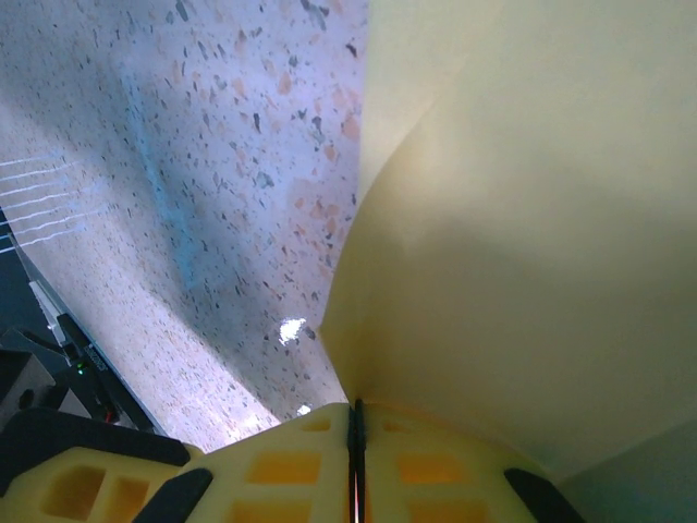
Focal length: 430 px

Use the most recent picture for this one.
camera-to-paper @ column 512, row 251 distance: 5.7 cm.
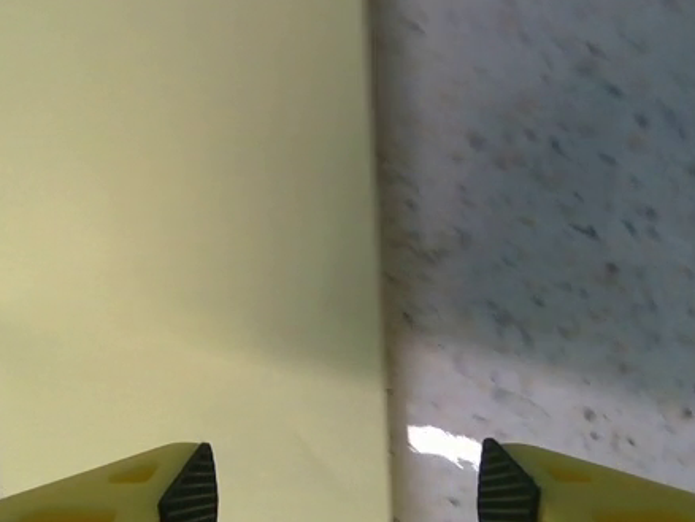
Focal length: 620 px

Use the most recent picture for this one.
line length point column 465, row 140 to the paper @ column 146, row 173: 7.0 cm.
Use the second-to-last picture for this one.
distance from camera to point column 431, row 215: 6.3 cm.
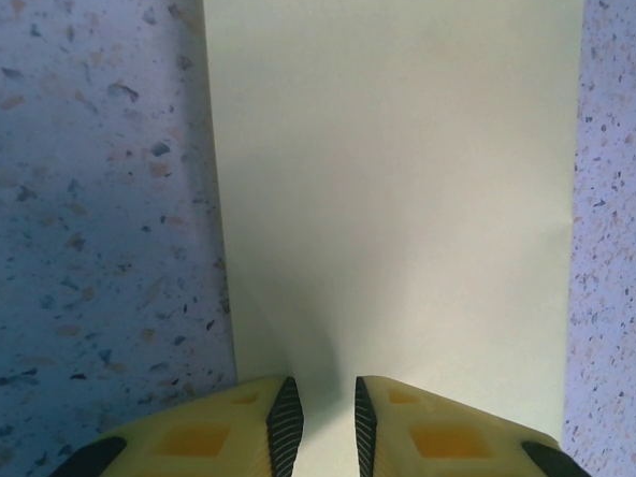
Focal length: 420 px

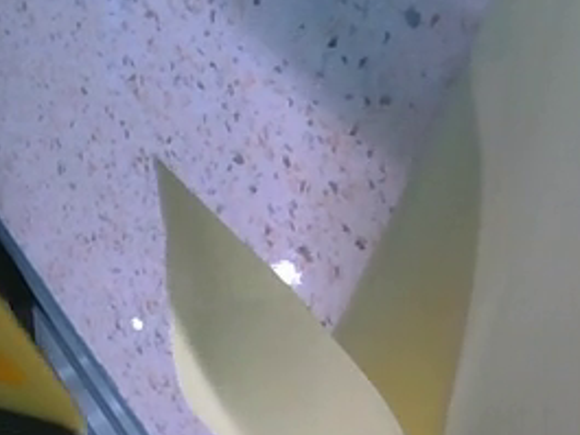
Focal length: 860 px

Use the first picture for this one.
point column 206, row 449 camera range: 23.1 cm.
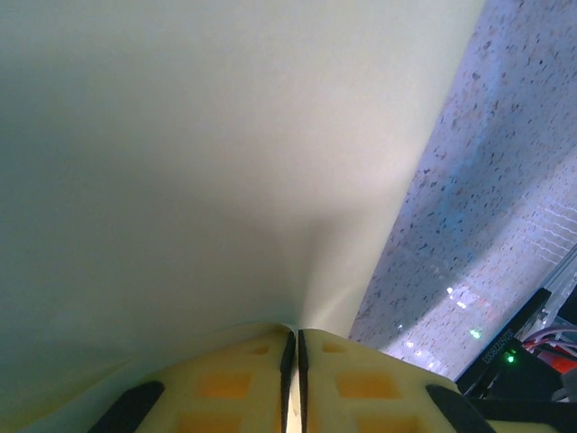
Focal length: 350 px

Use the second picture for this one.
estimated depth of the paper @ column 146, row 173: 13.8 cm.
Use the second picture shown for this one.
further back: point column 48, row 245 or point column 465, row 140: Point column 48, row 245.
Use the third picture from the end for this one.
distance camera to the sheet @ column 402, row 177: 9.7 cm.
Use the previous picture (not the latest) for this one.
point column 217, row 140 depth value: 20.9 cm.
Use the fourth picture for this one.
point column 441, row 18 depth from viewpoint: 13.5 cm.
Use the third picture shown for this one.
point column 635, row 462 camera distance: 16.6 cm.
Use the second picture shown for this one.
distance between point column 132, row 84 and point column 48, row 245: 4.5 cm.
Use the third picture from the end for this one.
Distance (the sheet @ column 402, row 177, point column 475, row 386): 6.6 cm.
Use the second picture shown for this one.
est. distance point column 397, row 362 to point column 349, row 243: 2.8 cm.
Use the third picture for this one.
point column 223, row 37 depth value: 7.5 cm.
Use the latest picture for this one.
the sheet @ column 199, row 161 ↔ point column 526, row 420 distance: 11.3 cm.
